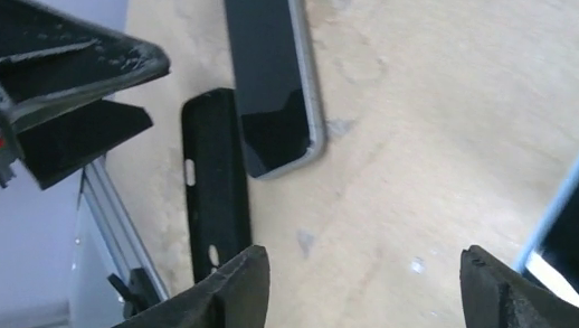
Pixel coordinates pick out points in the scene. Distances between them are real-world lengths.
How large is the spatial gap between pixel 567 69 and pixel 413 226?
94 mm

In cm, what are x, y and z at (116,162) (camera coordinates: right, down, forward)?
(-18.3, 0.0, 56.2)

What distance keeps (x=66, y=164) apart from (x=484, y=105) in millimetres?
253

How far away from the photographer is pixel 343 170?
0.256 meters

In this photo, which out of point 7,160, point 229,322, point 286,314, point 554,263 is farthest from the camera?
point 286,314

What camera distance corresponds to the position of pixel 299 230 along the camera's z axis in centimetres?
28.9

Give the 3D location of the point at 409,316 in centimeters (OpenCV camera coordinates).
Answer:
(5.7, 7.2, 21.9)

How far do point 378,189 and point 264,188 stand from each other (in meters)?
0.103

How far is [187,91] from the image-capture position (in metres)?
0.407

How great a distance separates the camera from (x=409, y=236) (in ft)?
0.717

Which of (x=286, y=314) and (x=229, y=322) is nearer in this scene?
(x=229, y=322)

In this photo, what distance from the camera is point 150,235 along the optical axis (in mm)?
490

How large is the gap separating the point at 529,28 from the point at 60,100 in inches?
7.80

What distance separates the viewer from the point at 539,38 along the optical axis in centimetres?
16.6

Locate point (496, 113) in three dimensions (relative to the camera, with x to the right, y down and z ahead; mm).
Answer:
(80, -20, 181)

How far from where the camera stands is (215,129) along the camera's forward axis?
1.175 ft

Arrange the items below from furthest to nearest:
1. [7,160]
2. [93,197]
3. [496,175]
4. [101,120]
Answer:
[93,197] > [101,120] > [7,160] > [496,175]

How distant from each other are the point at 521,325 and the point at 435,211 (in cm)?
12.5

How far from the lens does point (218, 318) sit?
99 millimetres

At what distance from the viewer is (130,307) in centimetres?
48.7

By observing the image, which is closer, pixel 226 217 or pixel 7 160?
pixel 7 160

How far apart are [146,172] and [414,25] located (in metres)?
0.339

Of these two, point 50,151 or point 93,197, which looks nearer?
point 50,151
